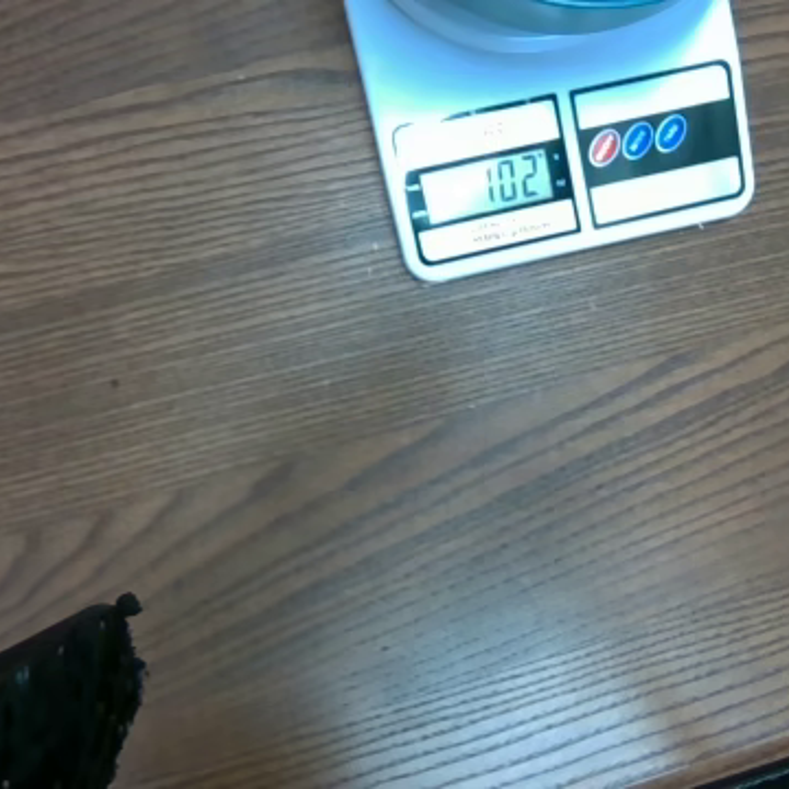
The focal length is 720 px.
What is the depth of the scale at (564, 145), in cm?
29.8
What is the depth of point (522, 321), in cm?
31.5
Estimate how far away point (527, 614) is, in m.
0.327
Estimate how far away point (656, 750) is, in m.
0.339
